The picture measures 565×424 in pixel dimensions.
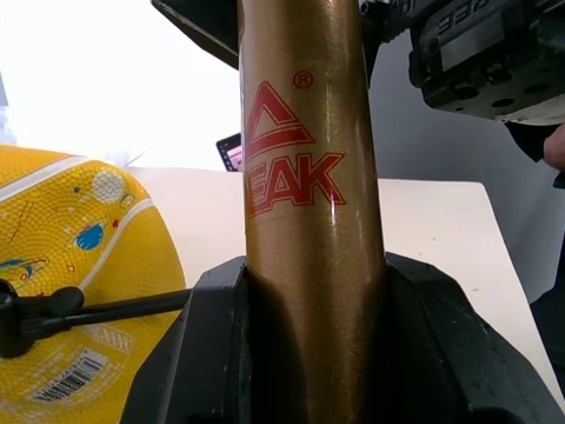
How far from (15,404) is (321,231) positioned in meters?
0.136

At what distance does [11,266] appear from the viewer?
0.624 ft

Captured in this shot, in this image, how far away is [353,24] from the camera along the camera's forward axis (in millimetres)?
97

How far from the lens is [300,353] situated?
0.076 metres

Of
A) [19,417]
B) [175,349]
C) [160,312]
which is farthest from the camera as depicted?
[160,312]

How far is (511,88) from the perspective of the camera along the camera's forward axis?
4.65 inches

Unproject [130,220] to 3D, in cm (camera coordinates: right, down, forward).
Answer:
(-7.1, 0.4, 21.3)

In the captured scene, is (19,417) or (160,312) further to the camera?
(160,312)

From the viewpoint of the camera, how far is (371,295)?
8.0 cm

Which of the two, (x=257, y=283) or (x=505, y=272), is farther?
(x=505, y=272)

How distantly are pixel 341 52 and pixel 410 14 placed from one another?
6.0cm

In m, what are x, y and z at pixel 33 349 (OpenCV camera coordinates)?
(-0.097, 0.053, 0.176)

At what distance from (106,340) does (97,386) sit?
22mm

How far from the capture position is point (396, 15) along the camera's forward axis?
0.143 m

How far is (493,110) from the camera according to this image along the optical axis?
134 millimetres

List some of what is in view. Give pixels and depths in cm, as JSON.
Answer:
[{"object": "thin black hose", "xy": [126, 310], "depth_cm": 19.0}, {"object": "hand pump", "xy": [310, 237], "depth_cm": 8.1}, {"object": "black fitting", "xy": [10, 315], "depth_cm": 16.3}]

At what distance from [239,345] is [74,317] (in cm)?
14.1

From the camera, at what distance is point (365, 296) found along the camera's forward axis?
7.9 cm
